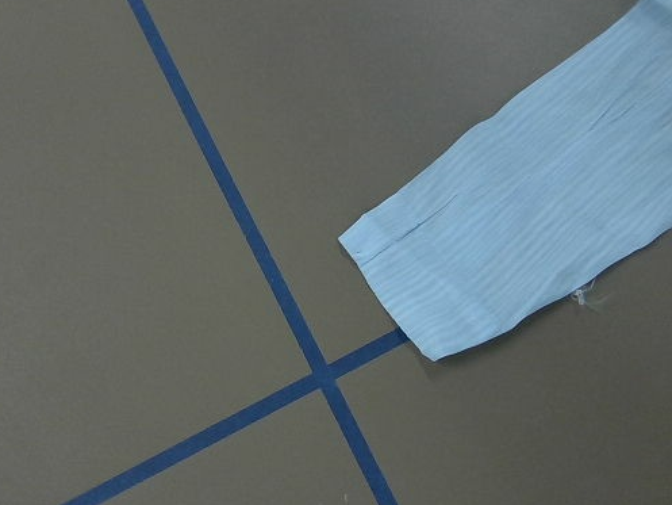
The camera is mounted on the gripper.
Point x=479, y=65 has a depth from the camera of 44 cm.
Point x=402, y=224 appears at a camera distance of 41 cm.
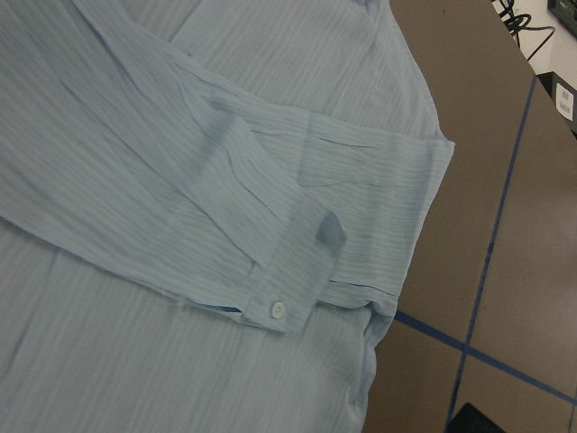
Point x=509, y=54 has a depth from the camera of 56 cm.
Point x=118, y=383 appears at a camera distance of 25 cm.
